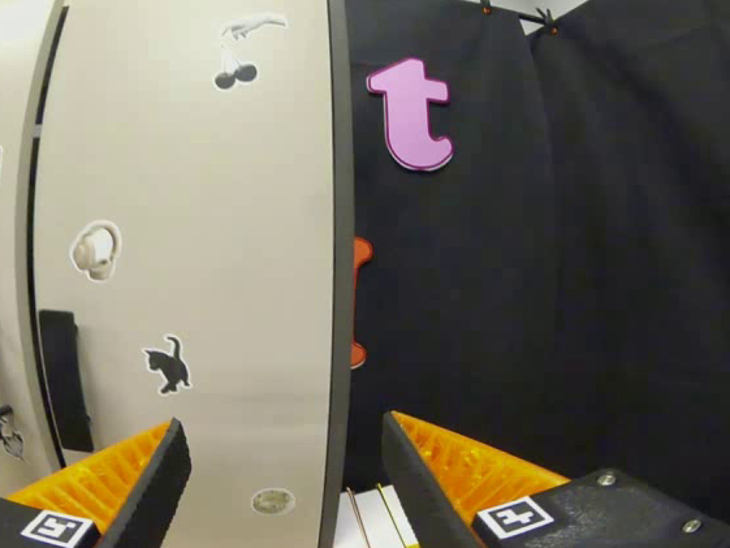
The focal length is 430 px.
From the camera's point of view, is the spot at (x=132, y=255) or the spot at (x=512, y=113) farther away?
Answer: spot at (x=512, y=113)
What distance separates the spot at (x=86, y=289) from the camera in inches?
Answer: 10.4
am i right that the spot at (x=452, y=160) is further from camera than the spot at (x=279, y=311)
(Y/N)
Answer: Y
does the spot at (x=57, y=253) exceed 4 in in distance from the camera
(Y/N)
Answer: Y
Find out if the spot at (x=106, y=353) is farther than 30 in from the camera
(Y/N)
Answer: N
